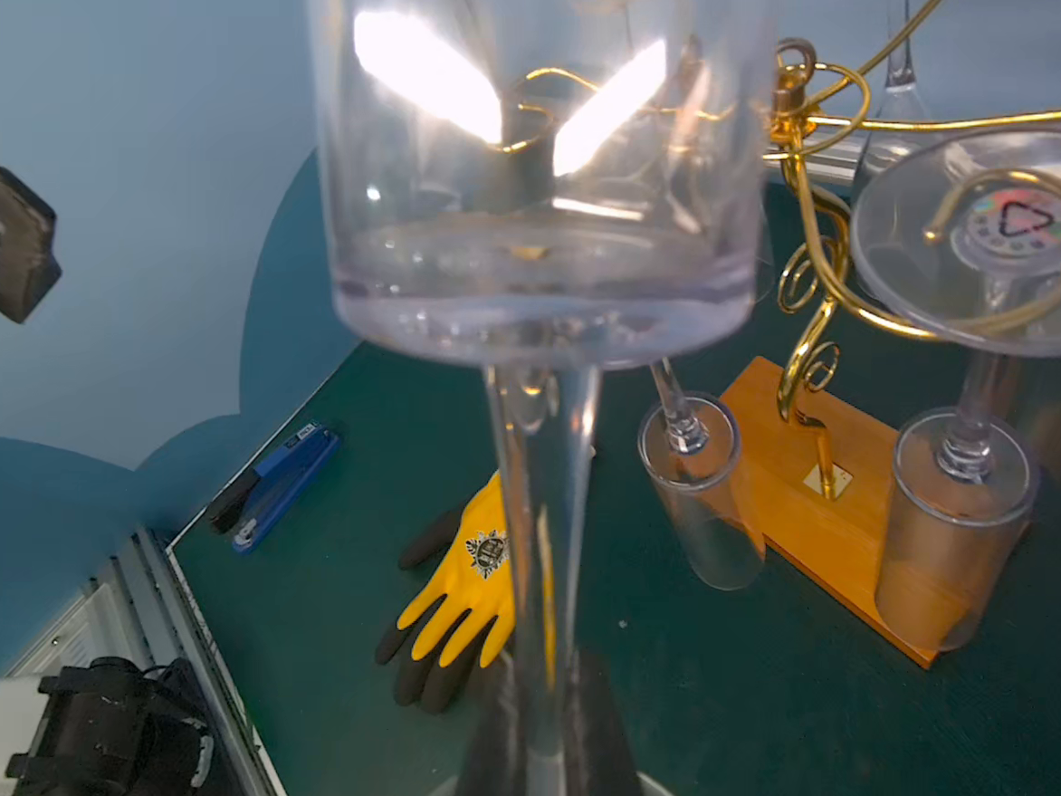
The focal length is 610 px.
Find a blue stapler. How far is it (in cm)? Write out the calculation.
Location: (276, 483)
Edge pixels: (227, 536), (321, 424)
Size in pixels = sqrt((321 - 227)^2 + (536 - 424)^2) = 146 px
Actual size: about 15.7 cm
Distance = focal length * actual size / size in pixels = 610 * 15.7 / 146 = 65.6 cm
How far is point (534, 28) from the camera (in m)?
0.063
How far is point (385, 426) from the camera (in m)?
0.705
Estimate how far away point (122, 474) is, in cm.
73.0
